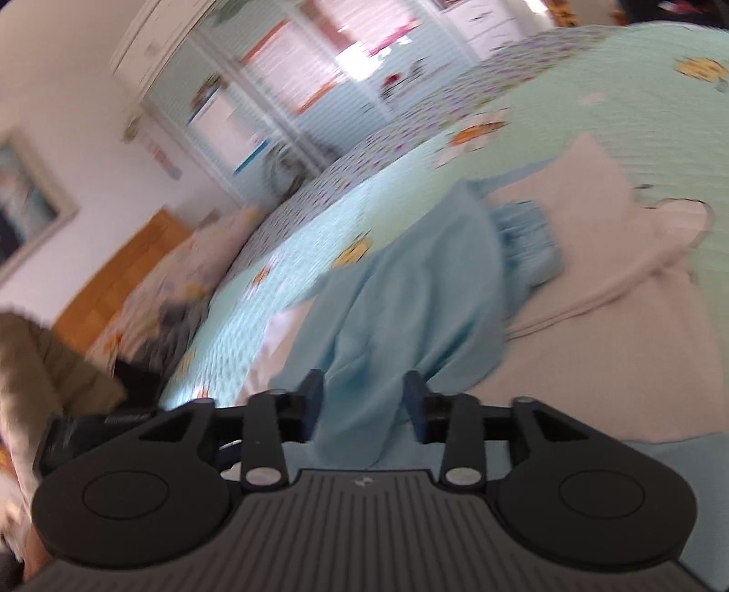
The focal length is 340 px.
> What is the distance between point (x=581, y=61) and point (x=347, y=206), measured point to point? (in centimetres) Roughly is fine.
approx 57 centimetres
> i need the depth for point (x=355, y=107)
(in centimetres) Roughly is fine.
Somewhere near 208 centimetres.
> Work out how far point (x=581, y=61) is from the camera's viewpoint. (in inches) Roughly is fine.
Its depth is about 16 inches.
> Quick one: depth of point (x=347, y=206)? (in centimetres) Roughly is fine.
Around 69 centimetres.
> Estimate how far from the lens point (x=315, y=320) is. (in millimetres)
Looks like 363 millimetres.
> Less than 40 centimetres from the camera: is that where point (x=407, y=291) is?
yes
